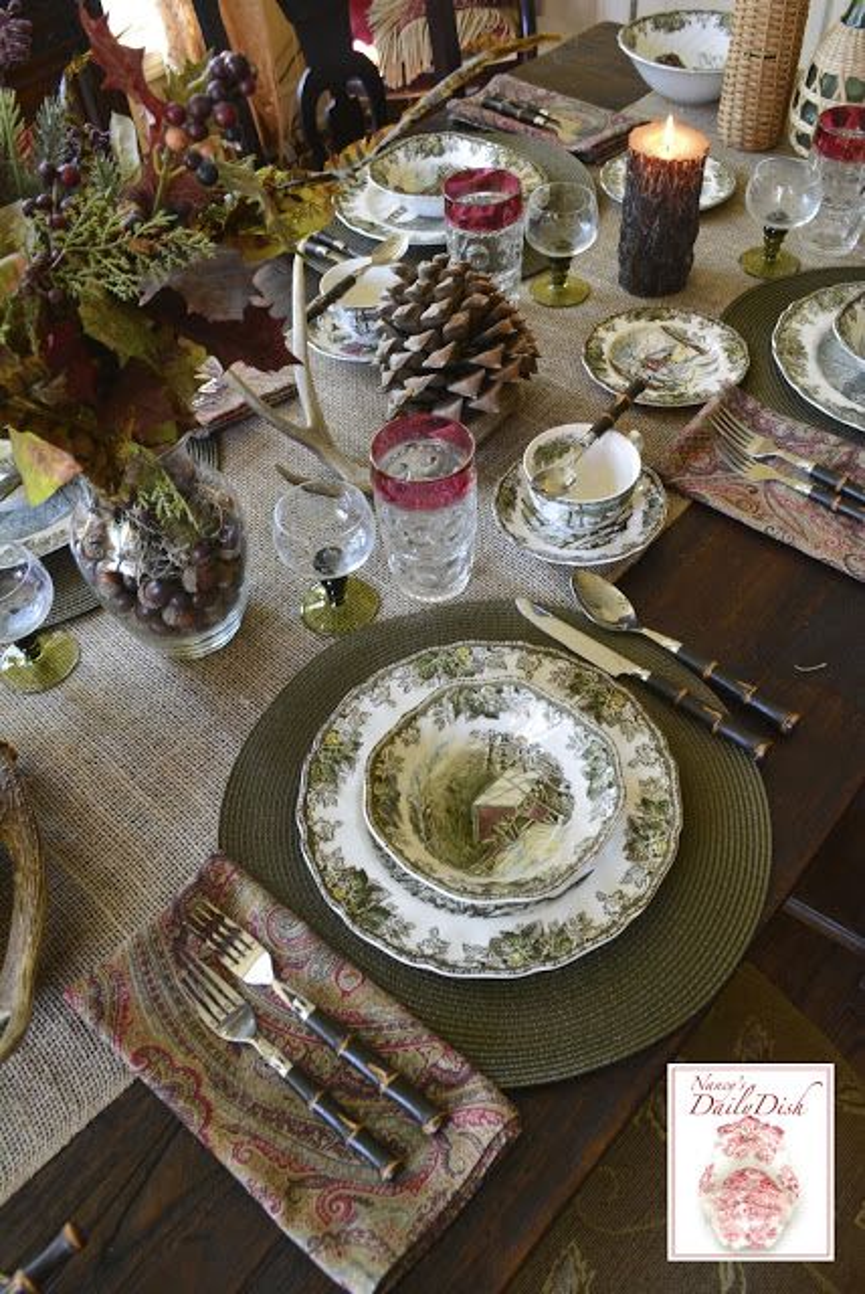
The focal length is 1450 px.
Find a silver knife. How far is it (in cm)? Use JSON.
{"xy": [645, 676], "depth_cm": 104.6}
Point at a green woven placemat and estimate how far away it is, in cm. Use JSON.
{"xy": [599, 979], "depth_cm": 90.6}
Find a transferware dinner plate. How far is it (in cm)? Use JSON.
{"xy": [455, 920], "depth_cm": 92.2}
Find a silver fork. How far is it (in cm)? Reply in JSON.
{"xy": [308, 1011], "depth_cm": 88.7}
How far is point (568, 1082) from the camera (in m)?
0.875
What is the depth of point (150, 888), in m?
0.969
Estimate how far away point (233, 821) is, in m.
0.990
